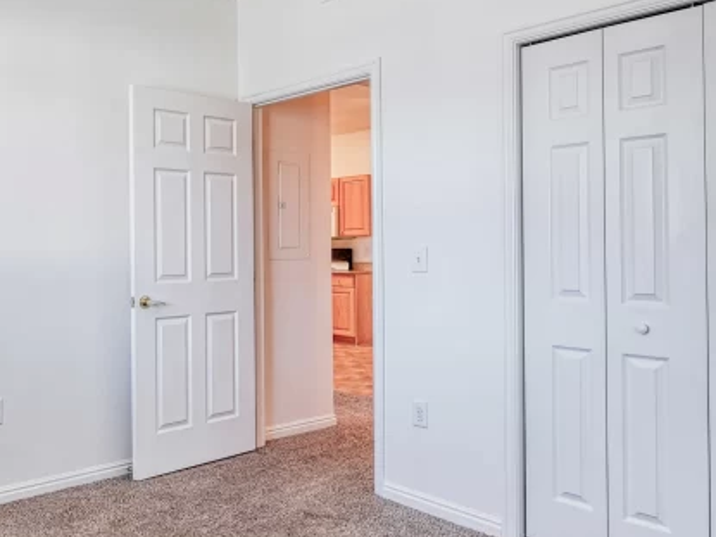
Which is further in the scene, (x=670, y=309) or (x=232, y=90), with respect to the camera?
(x=232, y=90)

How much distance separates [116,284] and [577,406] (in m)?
2.12

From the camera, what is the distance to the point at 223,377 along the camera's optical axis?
12.7 ft

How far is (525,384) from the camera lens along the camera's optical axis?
3161 millimetres

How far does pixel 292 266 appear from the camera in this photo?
4462mm

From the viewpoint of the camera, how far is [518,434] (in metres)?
3.14

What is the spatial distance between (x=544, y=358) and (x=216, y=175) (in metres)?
1.86

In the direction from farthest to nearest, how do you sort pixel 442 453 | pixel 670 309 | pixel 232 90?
pixel 232 90, pixel 442 453, pixel 670 309

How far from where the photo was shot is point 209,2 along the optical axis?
3931 mm

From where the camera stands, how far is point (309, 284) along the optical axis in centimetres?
458

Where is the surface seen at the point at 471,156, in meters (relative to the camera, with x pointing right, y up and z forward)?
(0.43, 0.49, 3.21)

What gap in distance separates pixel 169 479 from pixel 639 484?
2028 millimetres

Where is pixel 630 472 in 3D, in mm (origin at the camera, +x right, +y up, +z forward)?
(913, -728, 2936)

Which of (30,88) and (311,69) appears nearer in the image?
(30,88)

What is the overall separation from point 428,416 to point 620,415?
772 mm

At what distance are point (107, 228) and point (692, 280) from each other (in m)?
2.46

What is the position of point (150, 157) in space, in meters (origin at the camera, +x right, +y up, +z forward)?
(-1.08, 0.57, 3.43)

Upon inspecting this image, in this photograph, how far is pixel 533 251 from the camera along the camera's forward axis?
3111 mm

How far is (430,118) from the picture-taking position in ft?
10.9

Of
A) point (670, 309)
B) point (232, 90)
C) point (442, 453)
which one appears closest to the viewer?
point (670, 309)

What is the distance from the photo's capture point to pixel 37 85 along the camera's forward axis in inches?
121

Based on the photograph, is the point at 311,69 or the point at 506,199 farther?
the point at 311,69

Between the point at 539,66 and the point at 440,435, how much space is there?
5.30ft
